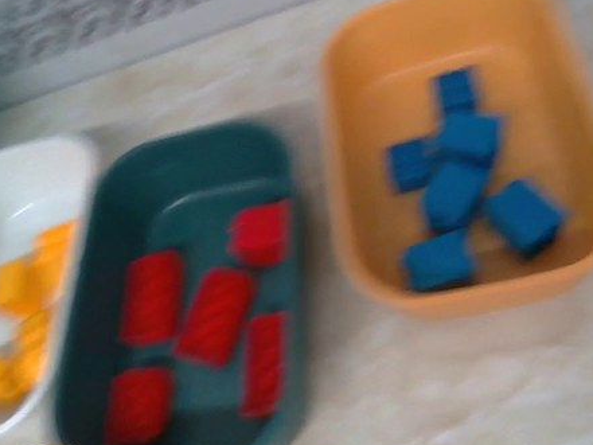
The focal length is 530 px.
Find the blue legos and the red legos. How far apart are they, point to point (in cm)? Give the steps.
Blue legos: pixel (463, 187), depth: about 34.7 cm
Red legos: pixel (211, 315), depth: about 37.4 cm
Gap in the image plane: about 19.2 cm
Depth gap = 37.4 - 34.7 = 2.7 cm
Straight-line distance = sqrt(gap in the image plane^2 + depth gap^2) = sqrt(19.2^2 + 2.7^2) = 19.4 cm
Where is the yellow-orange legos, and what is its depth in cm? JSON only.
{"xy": [16, 308], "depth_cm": 43.0}
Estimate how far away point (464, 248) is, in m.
0.33
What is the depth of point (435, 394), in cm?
33.3
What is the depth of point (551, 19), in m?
0.34
